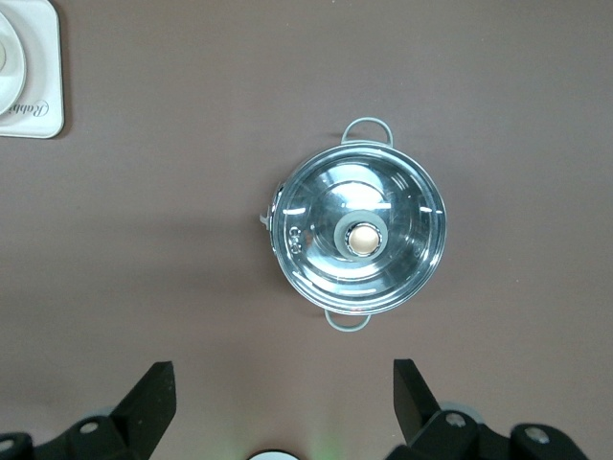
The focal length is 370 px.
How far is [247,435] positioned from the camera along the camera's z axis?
71.2 centimetres

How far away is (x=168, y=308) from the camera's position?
67.4 centimetres

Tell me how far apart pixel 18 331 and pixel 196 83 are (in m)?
0.564

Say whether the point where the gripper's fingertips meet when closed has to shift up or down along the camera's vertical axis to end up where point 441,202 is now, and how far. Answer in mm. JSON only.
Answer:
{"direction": "up", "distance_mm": 102}

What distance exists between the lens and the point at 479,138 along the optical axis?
0.617m

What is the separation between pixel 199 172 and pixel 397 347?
47.2 cm

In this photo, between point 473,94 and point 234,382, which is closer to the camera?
point 473,94

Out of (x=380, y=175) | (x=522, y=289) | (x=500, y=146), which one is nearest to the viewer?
(x=380, y=175)

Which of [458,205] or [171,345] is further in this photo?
[171,345]

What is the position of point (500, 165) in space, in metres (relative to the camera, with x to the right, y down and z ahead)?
(0.324, -0.112, 0.623)

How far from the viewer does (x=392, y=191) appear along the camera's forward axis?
0.583 m

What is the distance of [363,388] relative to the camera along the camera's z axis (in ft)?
2.274

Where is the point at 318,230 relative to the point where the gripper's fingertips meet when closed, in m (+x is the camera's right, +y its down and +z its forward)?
(0.026, -0.061, 0.438)

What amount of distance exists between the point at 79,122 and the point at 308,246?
0.441 metres

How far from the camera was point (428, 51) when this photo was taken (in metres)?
0.595

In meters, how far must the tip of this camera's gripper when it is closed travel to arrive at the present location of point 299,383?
0.576

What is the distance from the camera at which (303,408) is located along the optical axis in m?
0.702

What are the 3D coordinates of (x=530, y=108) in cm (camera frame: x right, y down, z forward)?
(36.6, -20.3, 60.8)

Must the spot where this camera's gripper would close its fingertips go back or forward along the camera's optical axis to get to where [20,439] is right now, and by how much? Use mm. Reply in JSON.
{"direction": "back", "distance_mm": 65}

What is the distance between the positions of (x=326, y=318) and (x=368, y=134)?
1.088ft

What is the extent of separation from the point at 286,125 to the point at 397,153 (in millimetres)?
207

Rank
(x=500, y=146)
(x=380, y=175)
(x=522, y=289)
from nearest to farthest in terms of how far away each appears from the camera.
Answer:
(x=380, y=175)
(x=500, y=146)
(x=522, y=289)

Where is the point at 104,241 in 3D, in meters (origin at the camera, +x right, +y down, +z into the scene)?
(-0.363, 0.017, 0.655)

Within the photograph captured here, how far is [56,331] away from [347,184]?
600 mm

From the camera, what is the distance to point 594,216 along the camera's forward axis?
0.635 m

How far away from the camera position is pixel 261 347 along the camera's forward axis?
68.4 cm
